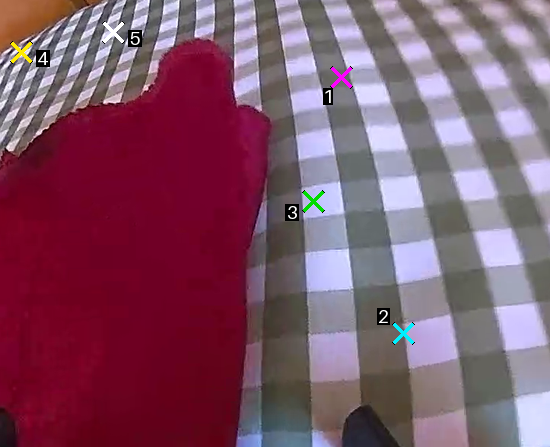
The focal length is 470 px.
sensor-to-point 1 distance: 0.248 metres
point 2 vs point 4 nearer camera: Point 2
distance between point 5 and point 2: 0.344 metres
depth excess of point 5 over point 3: 0.162 metres
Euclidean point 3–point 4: 0.404 metres
